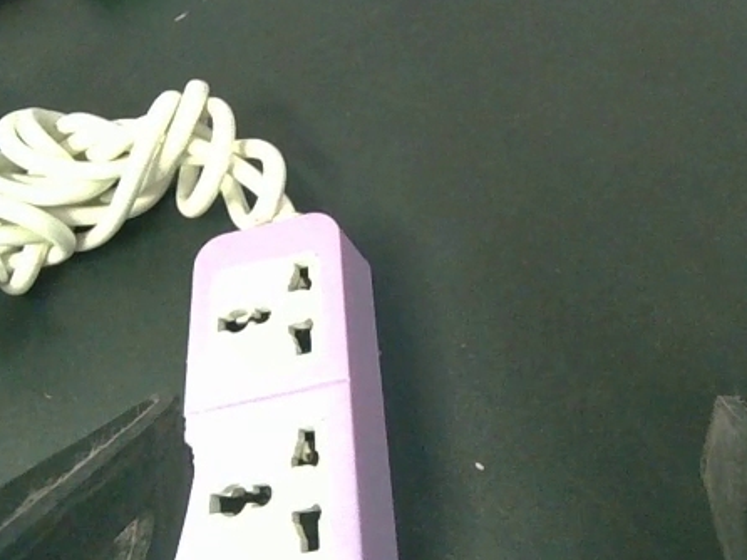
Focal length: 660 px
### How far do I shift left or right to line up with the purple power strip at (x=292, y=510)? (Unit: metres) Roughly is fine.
0.04 metres left

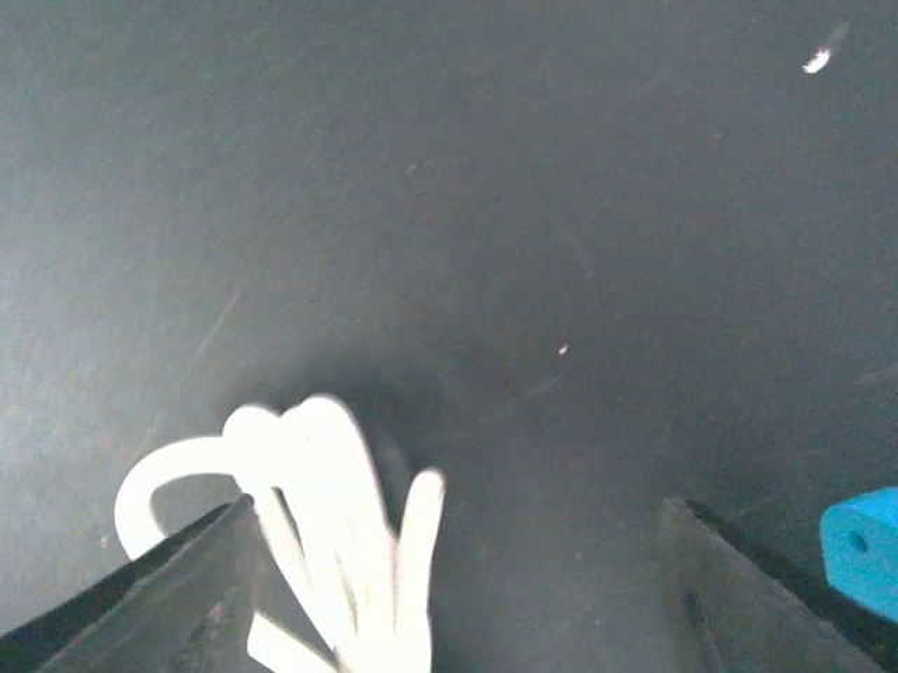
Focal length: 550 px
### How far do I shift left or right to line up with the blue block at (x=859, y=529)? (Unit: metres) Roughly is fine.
0.11 metres right

